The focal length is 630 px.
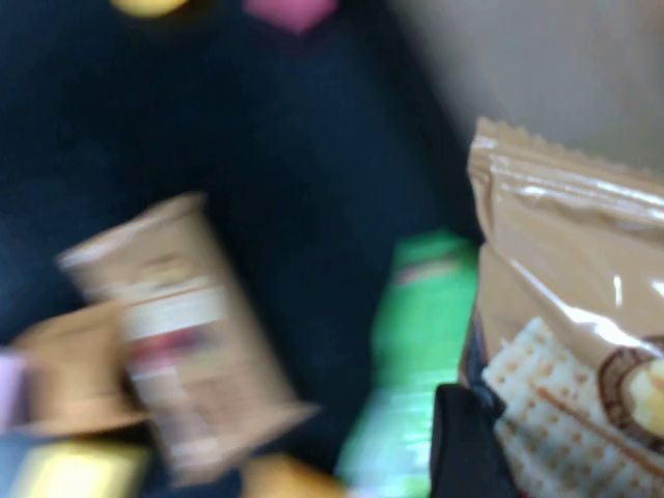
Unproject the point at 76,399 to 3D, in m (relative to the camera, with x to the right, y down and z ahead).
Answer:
(-0.131, 0.071, 0.327)

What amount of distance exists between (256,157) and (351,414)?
152 mm

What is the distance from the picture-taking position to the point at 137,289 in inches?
13.44

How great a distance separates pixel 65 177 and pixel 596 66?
30.9 centimetres

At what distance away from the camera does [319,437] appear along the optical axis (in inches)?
13.41

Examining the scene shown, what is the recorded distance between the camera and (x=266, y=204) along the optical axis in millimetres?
353

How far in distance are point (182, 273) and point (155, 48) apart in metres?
0.13

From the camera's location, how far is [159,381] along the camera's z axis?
33.8 cm

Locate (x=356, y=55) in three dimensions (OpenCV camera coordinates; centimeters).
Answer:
(1.5, -12.0, 36.5)

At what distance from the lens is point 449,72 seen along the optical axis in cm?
36.7

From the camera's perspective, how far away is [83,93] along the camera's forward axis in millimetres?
353

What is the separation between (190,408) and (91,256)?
0.10m

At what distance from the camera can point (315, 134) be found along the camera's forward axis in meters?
0.36

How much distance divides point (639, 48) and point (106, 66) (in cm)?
31.0

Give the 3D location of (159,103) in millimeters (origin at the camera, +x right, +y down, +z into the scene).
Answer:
(-96, -90, 356)

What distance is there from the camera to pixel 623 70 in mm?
375

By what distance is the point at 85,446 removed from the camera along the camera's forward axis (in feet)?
1.07

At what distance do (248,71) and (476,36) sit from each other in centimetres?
13.4
